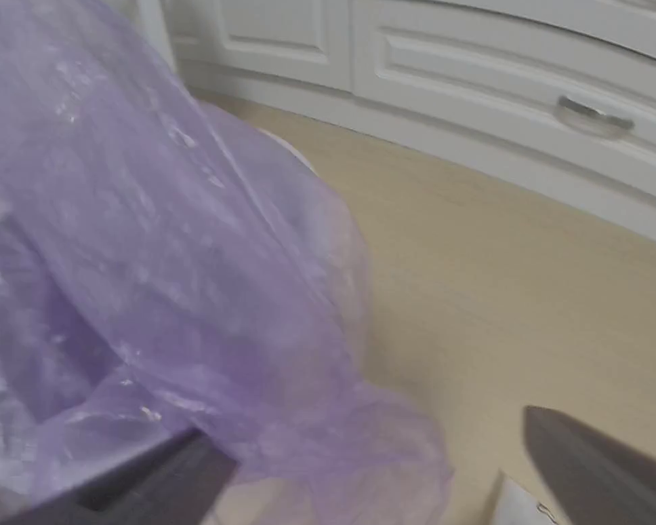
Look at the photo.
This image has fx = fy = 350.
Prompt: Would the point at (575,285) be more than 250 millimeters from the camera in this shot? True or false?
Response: true

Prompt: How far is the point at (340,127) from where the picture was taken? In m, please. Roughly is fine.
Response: 0.69 meters

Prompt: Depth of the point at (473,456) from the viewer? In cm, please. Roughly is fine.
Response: 28 centimeters

